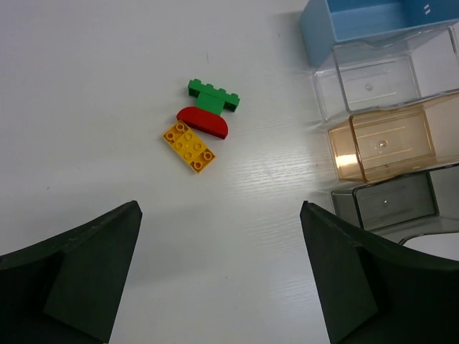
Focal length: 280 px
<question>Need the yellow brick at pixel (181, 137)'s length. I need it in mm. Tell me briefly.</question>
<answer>My estimate is 61 millimeters.</answer>
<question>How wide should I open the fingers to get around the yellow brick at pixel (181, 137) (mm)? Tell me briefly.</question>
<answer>Around 31 millimeters across.</answer>
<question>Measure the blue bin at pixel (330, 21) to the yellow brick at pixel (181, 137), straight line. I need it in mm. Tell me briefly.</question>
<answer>Roughly 214 millimeters.</answer>
